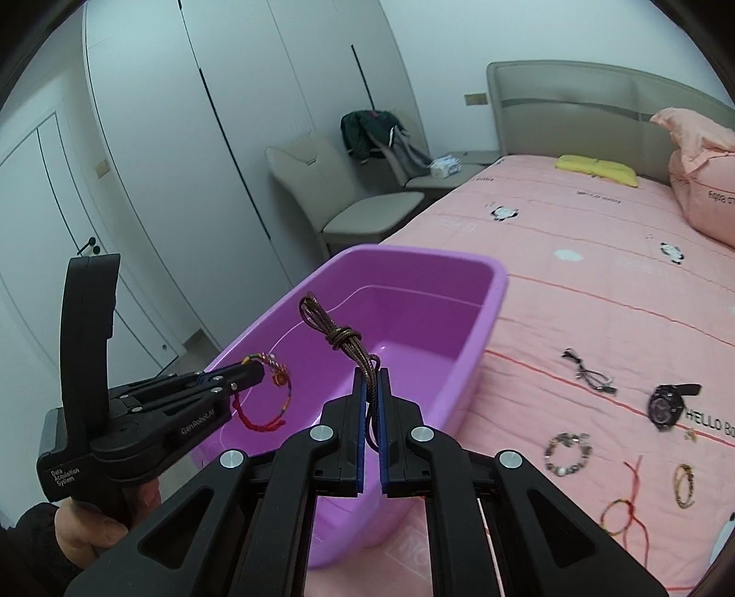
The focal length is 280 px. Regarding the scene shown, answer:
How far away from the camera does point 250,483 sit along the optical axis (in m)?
0.064

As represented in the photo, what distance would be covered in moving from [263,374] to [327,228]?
1.134 meters

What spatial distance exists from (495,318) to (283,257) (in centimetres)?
134.2

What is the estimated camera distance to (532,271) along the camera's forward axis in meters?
0.556

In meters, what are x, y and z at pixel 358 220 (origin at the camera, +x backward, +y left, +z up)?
(-1.177, 0.047, 0.403)

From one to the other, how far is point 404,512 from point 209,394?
0.872 ft

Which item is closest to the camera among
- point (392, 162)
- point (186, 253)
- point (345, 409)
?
point (345, 409)

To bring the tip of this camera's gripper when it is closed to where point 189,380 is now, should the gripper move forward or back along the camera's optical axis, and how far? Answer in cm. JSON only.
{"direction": "forward", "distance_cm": 4.3}

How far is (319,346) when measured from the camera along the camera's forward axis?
1.353ft

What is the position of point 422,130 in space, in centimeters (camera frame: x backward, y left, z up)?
(-189.7, -42.4, 147.1)

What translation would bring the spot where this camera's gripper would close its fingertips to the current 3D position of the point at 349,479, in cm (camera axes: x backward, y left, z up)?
(6.1, 0.7, -0.9)

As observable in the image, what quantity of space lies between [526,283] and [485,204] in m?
0.494

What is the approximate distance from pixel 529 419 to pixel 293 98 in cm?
163.7

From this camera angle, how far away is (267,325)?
340 mm

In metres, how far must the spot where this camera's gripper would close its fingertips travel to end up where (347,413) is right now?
0.035

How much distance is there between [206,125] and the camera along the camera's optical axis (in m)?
0.899

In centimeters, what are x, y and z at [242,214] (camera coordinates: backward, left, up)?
(-119.0, 60.3, 47.4)

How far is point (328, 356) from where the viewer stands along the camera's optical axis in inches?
16.91

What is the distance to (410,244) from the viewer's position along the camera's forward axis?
0.795 m

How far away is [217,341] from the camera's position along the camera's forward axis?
1280mm

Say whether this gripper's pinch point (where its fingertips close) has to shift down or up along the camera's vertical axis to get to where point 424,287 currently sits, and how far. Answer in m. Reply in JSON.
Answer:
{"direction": "up", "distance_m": 0.073}

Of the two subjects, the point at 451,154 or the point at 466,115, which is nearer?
the point at 466,115

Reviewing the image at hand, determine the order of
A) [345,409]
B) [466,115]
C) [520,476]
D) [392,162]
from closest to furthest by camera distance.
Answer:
[520,476] → [345,409] → [392,162] → [466,115]

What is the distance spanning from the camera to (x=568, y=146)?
1084 mm

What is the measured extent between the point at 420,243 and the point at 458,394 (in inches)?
25.61

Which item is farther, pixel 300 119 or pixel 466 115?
pixel 466 115

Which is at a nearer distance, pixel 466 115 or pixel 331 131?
pixel 331 131
